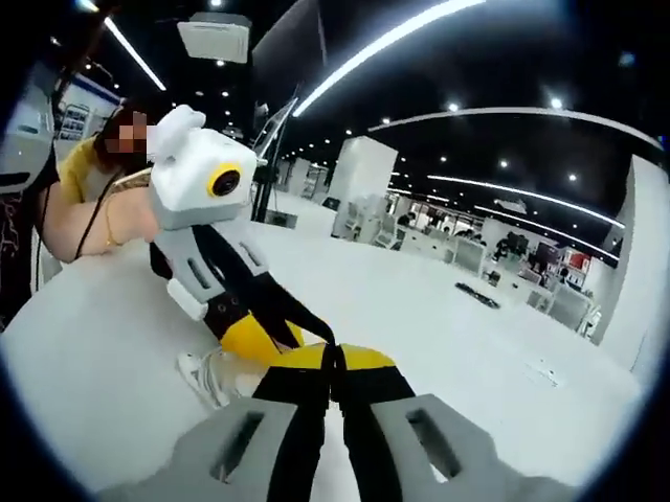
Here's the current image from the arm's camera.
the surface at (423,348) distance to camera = 0.225 m.
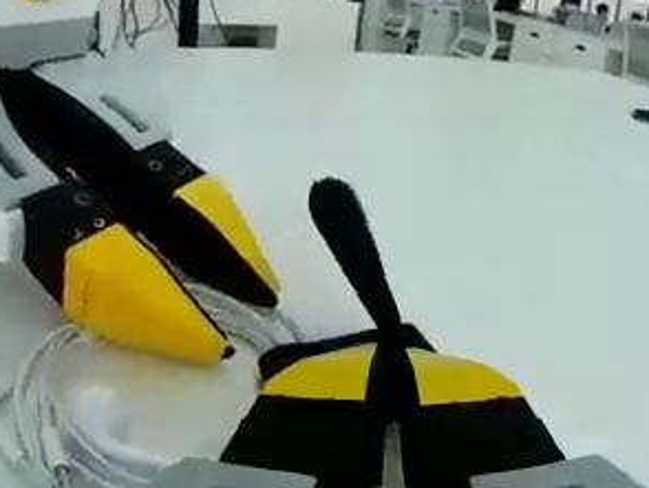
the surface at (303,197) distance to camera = 0.236 m.
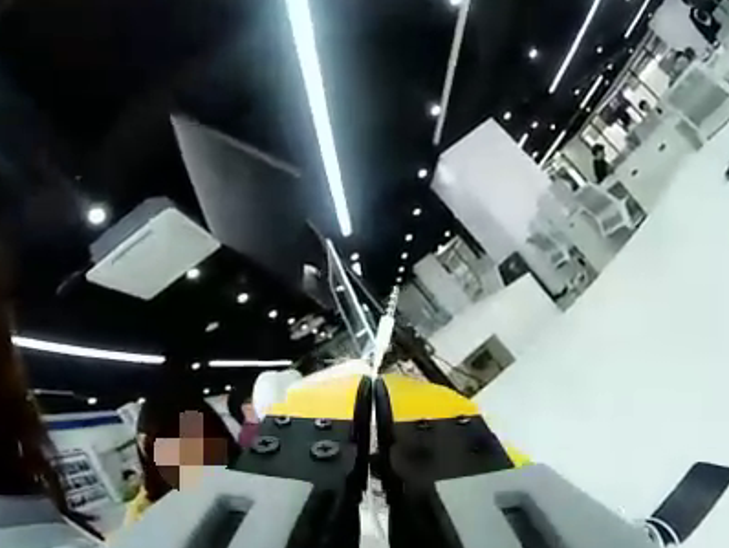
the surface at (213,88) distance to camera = 2.211 m.
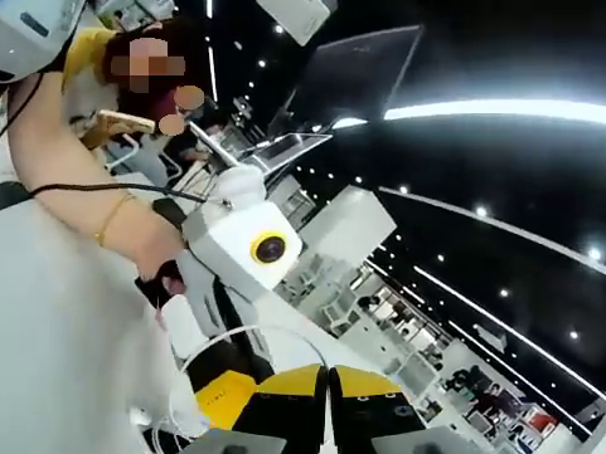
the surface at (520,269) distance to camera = 2.702 m.
